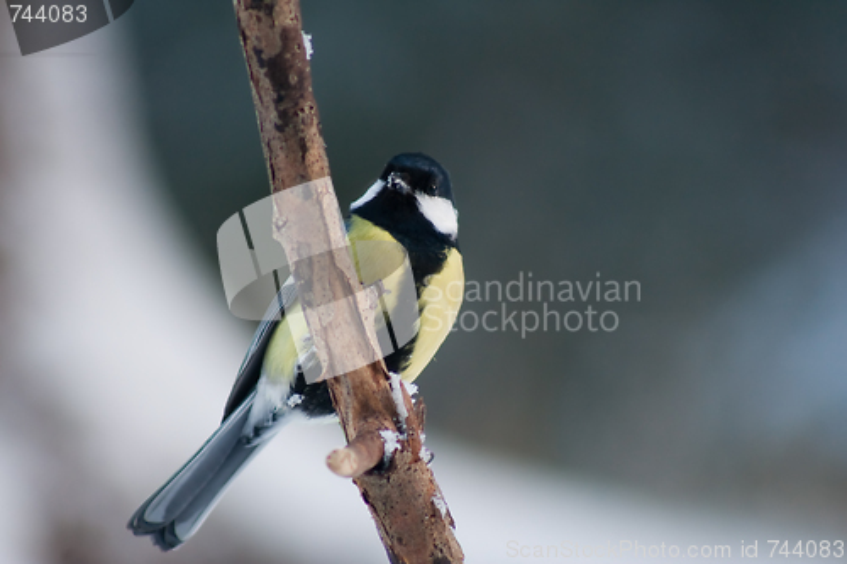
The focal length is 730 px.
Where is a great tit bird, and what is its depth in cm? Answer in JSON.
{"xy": [285, 331], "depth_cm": 19.3}
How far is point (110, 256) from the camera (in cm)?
27.4
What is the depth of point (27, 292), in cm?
25.3
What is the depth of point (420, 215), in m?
0.200
